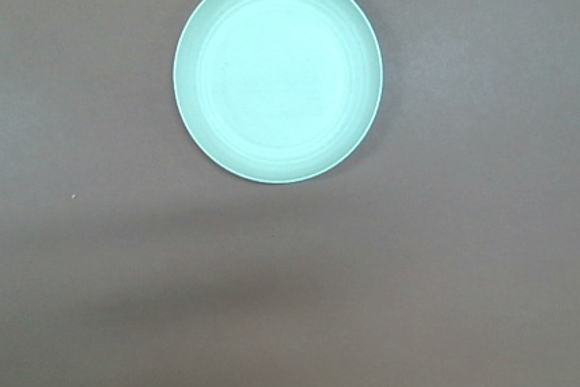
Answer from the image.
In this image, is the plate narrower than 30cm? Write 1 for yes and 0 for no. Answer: 1
